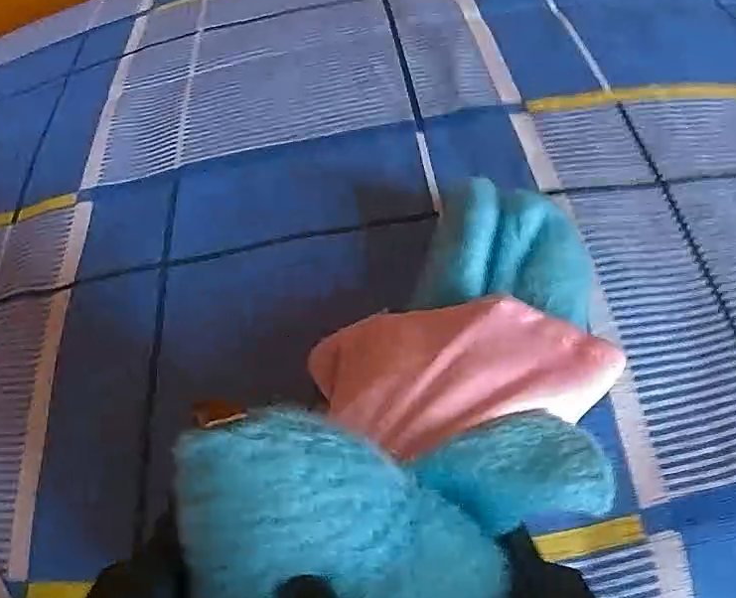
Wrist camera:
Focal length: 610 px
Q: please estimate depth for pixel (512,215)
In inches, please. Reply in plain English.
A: That's 6.2 in.
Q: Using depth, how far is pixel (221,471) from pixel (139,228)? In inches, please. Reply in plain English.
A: approx 6.0 in
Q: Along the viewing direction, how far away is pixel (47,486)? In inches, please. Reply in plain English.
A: The depth is 6.3 in.
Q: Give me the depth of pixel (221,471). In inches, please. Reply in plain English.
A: 3.4 in, roughly.
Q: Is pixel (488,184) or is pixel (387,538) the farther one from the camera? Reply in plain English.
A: It's pixel (488,184).
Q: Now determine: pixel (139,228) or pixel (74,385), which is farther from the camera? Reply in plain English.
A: pixel (139,228)
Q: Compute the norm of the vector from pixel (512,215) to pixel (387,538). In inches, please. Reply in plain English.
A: It's about 3.9 in.
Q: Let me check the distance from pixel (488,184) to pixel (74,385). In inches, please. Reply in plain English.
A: That's roughly 5.5 in.
